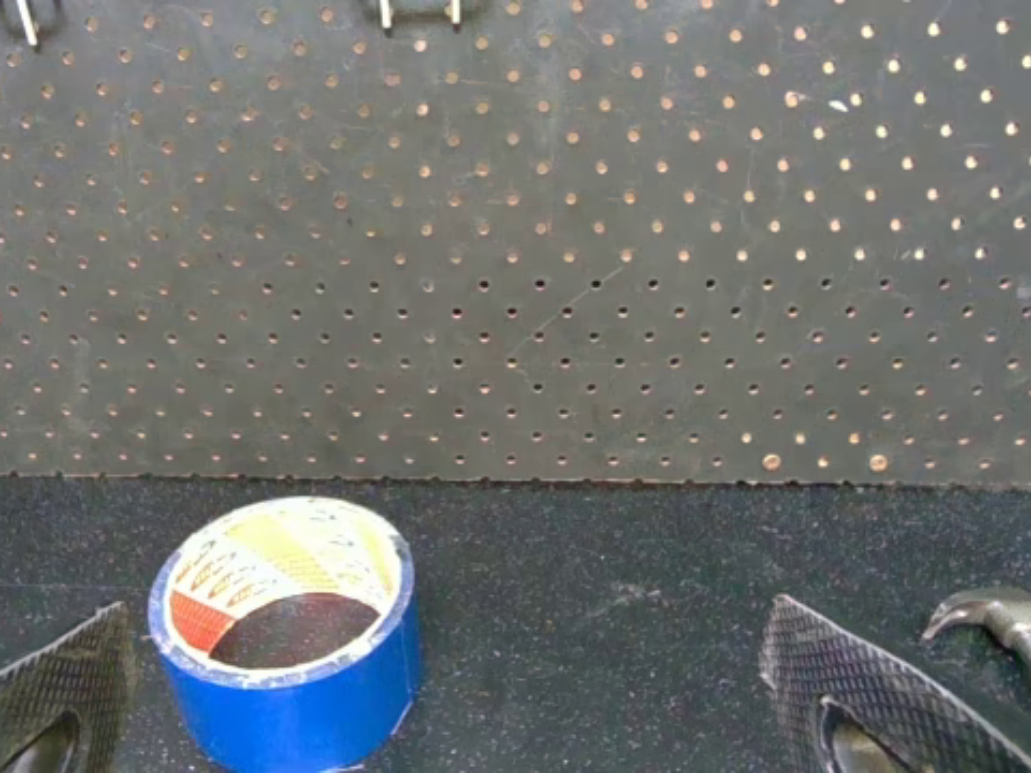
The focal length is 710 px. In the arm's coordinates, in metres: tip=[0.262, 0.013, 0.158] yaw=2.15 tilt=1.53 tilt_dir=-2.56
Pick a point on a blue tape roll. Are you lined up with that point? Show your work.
Blue tape roll: pixel (286, 632)
Going straight down, the gripper lands: below the picture
Offset right in the picture ~ -0.074 m
Offset up in the picture ~ 0.127 m
Picture right, in the arm's axes = (cos(yaw), sin(yaw)) = (cos(2.15), sin(2.15)) = (-0.547, 0.837)
Picture up, in the arm's axes = (-sin(yaw), cos(yaw)) = (-0.837, -0.547)
Move = offset right * picture right + offset up * picture up = -0.074 * (-0.547, 0.837) + 0.127 * (-0.837, -0.547) = (-0.066, -0.131) m
New position = tip + move = (0.262, 0.013) + (-0.066, -0.131) = (0.196, -0.118) m
Distance to move = sqrt((-0.066)**2 + (-0.131)**2) = 0.147 m
Lined up (within 0.02 m)? 0.147 >= 0.02, so no
